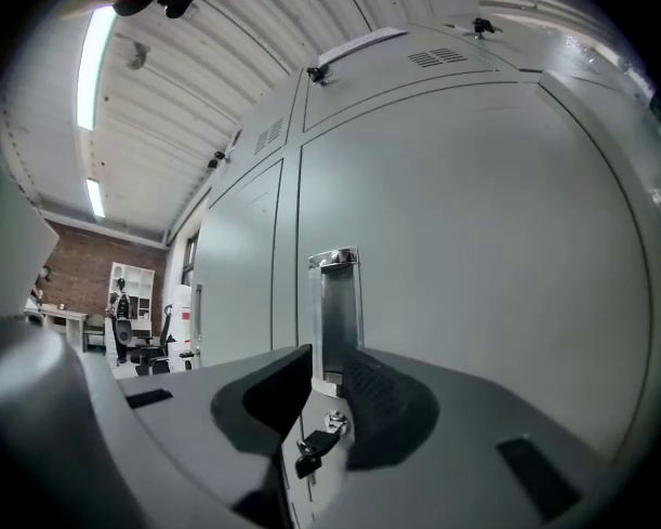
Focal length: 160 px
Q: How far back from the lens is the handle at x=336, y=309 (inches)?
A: 4.3 in.
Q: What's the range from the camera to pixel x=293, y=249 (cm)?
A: 14.2 cm.
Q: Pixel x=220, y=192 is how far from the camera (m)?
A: 0.294 m.
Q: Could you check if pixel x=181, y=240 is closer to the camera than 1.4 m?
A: No.
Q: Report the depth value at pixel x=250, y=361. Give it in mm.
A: 72 mm.
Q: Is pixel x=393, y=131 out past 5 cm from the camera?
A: Yes.
